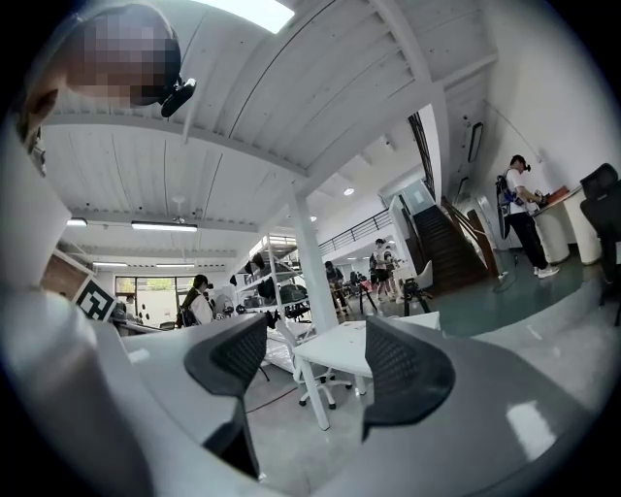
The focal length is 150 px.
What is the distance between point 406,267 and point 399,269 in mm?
161

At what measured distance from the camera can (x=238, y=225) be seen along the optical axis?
10.028 feet

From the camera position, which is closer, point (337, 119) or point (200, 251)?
point (337, 119)

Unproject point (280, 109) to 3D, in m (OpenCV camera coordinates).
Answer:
(-0.356, -1.420, 1.192)

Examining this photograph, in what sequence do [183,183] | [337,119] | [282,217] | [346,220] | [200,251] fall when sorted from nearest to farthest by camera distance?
[337,119] → [183,183] → [282,217] → [200,251] → [346,220]

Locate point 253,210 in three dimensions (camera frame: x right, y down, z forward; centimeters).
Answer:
(-124.3, -69.7, 281.2)

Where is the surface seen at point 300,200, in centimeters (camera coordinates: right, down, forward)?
(-23.8, -72.2, 234.1)

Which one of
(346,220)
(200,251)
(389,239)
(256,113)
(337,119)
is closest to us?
(256,113)

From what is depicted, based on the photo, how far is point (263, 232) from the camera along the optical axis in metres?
3.308

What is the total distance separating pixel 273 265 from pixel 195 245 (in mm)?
3248

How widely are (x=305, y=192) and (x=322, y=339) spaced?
81.52 inches

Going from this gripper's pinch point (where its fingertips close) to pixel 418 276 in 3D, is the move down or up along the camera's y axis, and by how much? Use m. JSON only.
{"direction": "down", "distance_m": 0.358}

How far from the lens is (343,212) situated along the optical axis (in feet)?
27.539

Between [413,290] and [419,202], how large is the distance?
278.07 inches

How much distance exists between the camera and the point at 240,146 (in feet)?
4.571

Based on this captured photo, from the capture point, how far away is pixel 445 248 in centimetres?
326.9

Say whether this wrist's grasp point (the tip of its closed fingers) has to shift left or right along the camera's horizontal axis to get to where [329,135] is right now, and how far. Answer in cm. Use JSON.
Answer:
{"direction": "right", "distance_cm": 19.7}

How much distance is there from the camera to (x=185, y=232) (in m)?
2.792

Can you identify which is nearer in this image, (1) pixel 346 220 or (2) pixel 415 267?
(2) pixel 415 267

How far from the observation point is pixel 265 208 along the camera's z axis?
2.872 metres

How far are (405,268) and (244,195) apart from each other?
3639 millimetres

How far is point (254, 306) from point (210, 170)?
7.806 ft

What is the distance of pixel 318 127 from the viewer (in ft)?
4.950

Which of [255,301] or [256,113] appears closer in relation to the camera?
[256,113]

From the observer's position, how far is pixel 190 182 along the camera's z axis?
1.654 metres

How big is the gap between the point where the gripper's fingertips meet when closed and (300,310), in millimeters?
3442

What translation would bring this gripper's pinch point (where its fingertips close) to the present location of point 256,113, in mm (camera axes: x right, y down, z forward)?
(-597, -1418, 1050)
